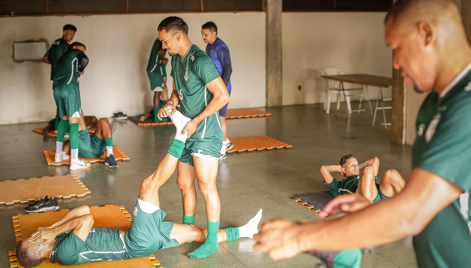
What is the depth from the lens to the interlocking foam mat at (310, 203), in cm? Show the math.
Opposite edges: (294, 201), (333, 197)
Real span across the view ≈ 38.6 cm
Span in the image = √((333 - 294)² + (201 - 197)²) = 39 px
Focal length ≈ 510 px
Distance from the camera = focal length × real span / span in the image = 510 × 38.6 / 39 = 504.8 cm
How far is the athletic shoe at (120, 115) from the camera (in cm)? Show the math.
Opposite edges: (112, 116), (128, 116)
Real span across the view ≈ 32.1 cm
Span in the image = 128 - 112 = 16 px
Distance from the camera = focal length × real span / span in the image = 510 × 32.1 / 16 = 1023.2 cm
